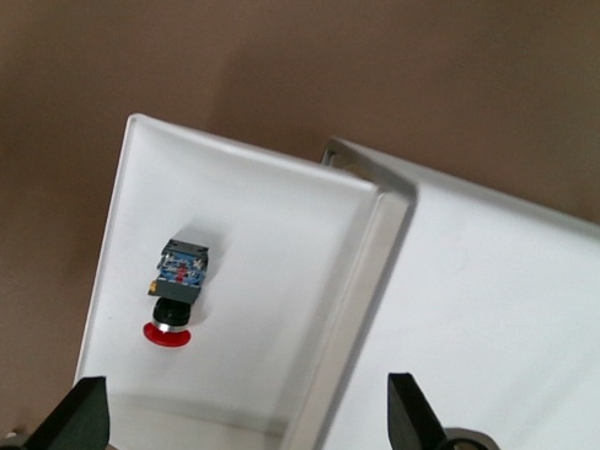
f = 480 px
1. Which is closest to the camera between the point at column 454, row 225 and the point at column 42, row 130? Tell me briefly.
The point at column 454, row 225, by the look of it.
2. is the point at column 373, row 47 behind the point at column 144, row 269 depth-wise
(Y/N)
Y
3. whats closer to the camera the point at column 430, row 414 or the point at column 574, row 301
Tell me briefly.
That's the point at column 430, row 414.
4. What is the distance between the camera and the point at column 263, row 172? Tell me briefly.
Its depth is about 34.0 centimeters.
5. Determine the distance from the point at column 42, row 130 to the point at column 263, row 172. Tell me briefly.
Around 28.8 centimeters, point to point.
